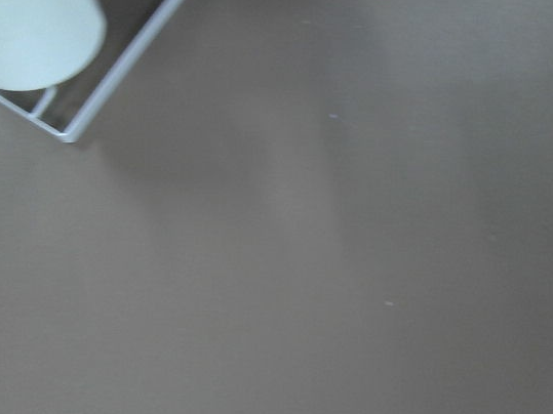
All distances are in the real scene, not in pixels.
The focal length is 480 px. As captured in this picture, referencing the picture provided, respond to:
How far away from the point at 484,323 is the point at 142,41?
32.1cm

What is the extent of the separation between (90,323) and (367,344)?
0.612 ft

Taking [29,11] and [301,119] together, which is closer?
[29,11]

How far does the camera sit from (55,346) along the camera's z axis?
0.308 metres

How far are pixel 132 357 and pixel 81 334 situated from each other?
0.037 meters

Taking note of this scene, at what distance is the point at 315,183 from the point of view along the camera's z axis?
1.140 ft

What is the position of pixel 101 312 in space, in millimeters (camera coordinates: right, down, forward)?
(-117, 70, 315)

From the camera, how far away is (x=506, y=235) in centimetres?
35.1

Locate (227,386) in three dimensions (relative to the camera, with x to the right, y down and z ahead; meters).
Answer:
(-0.032, 0.119, 0.311)

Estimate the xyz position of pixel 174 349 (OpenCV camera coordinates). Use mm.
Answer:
(-67, 95, 314)

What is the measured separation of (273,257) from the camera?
1.092 ft

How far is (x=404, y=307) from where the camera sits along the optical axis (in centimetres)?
33.2

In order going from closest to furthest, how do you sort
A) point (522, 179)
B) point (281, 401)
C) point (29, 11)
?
point (29, 11) < point (281, 401) < point (522, 179)

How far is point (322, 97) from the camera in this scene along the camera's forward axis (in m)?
0.363

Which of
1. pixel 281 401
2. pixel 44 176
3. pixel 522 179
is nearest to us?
pixel 281 401

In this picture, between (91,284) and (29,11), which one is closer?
(29,11)

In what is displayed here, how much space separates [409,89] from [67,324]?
299 millimetres

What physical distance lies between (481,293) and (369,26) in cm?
22.1

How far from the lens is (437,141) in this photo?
0.363 metres

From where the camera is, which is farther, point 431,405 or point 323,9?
point 323,9

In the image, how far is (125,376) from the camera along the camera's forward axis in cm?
30.7

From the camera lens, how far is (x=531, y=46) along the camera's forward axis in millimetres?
389

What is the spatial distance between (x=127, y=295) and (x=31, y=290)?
0.206 ft
